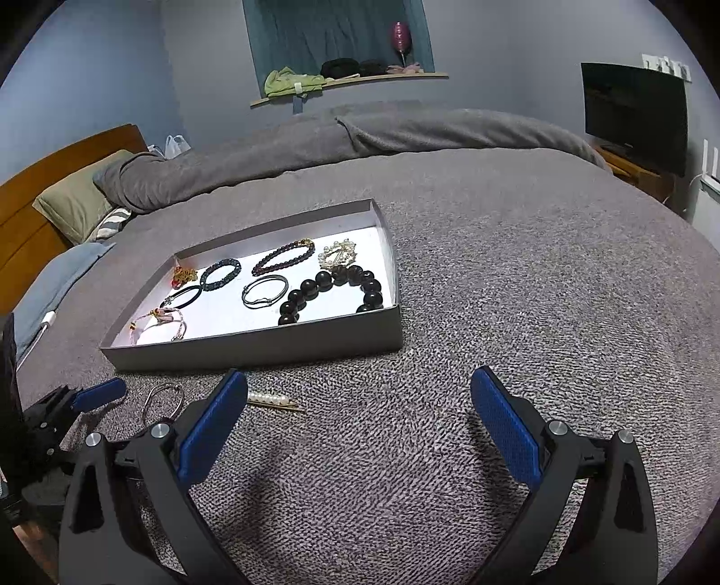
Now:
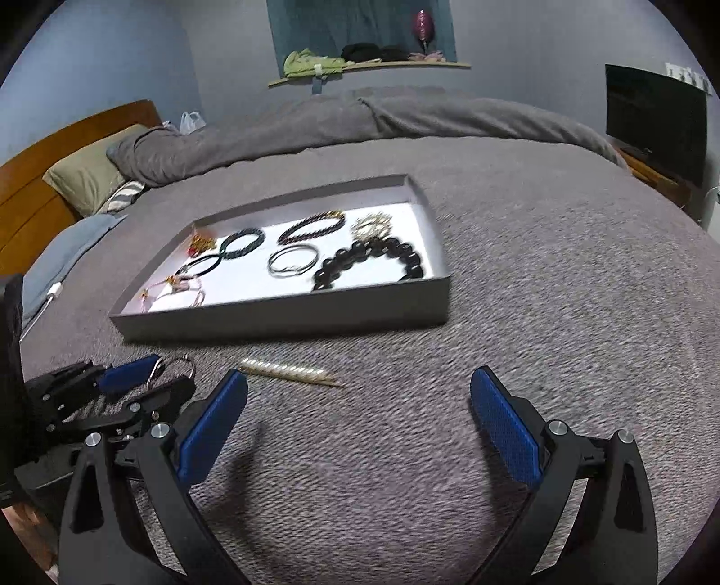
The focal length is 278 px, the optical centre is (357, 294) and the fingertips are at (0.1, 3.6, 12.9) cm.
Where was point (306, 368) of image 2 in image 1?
[272, 395]
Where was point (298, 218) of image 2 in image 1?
[271, 247]
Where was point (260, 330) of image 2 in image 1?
[234, 361]
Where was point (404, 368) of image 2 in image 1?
[357, 394]
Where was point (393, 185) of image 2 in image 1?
[359, 210]
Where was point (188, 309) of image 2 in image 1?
[171, 343]
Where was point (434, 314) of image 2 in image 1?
[387, 341]
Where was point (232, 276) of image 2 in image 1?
[211, 308]
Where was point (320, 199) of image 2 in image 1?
[292, 228]
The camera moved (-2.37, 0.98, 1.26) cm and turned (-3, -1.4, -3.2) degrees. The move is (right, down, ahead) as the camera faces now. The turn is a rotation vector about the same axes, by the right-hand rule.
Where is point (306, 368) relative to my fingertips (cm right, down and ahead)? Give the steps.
Match in image 1: (272, 395)
Lens distortion: too large to triangulate
Depth ≈ 15.2 cm
Right of the camera ≈ -2.9 cm
Down from the camera ≈ 4.2 cm
Offset = (right, down, depth) − fingertips = (-2.9, 4.2, 15.2) − (0.1, 3.6, 12.9) = (-3.0, 0.6, 2.3) cm
Between the fingers? no
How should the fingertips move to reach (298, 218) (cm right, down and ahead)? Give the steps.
Match in image 1: (271, 247)
Lens distortion: too large to triangulate
Depth ≈ 31.7 cm
Right of the camera ≈ -7.0 cm
Down from the camera ≈ -9.1 cm
Offset = (right, down, depth) − fingertips = (-7.0, -9.1, 31.7) − (0.1, 3.6, 12.9) = (-7.1, -12.7, 18.8) cm
Between the fingers? no
